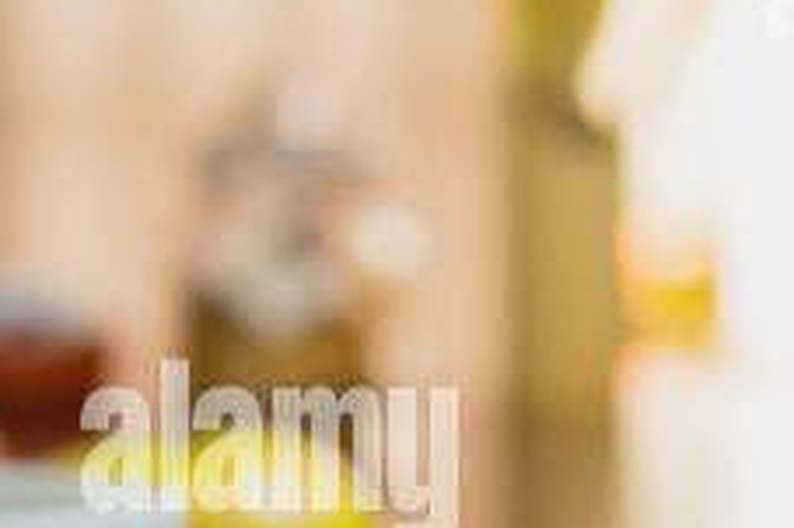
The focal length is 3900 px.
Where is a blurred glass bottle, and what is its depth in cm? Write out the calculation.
Pixel: (295, 253)
Edge pixels: (288, 386), (302, 82)
Apparent span = √((302 − 288)² + (386 − 82)²) = 304 px
Actual span ≈ 10.4 cm
Distance = focal length × actual span / apparent span = 3900 × 10.4 / 304 = 133.4 cm
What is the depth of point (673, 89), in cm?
129.3
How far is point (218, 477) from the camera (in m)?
0.803
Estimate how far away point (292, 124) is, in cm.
142.5
